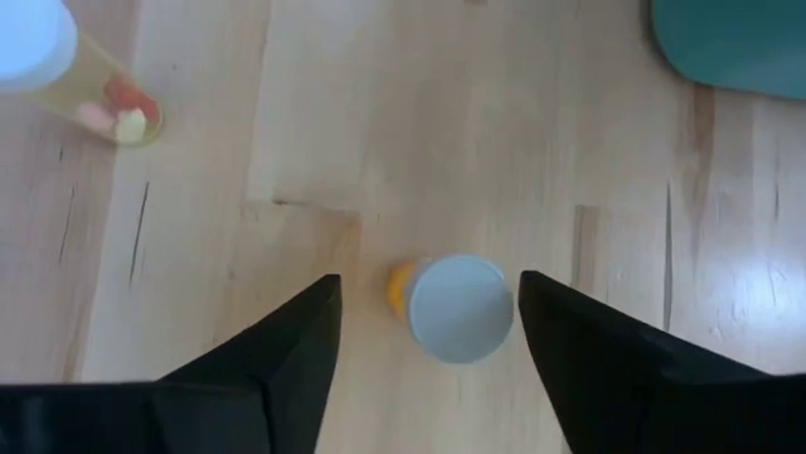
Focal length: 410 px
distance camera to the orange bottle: 9 cm.
